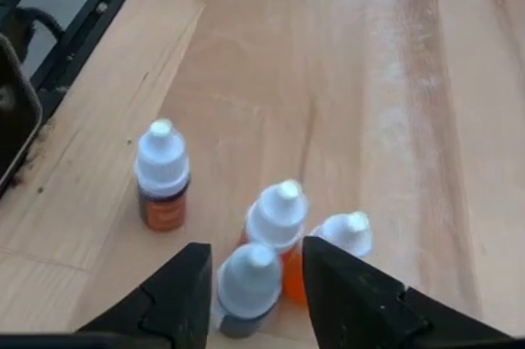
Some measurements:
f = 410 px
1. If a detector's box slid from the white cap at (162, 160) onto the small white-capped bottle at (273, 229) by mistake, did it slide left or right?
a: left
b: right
b
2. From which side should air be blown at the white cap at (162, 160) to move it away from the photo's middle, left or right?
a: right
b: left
a
